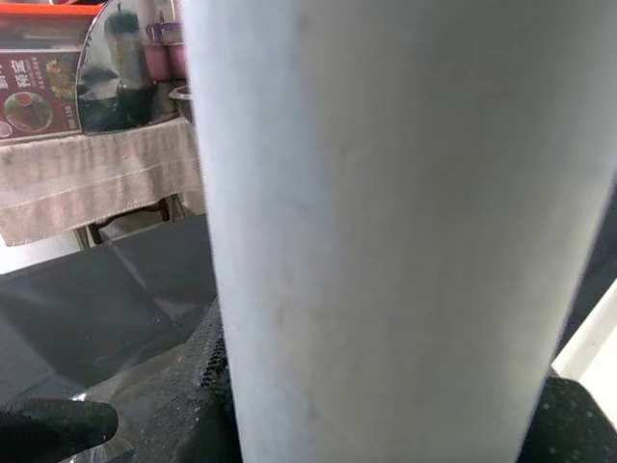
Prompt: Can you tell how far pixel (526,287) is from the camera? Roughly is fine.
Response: About 2 in

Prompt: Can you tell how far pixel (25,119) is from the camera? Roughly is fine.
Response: About 26 in

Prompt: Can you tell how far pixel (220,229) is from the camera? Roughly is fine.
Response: About 2 in

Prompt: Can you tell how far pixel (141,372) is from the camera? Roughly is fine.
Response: About 10 in

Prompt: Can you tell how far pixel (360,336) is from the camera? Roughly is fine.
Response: About 2 in

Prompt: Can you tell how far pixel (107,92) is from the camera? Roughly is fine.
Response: About 28 in

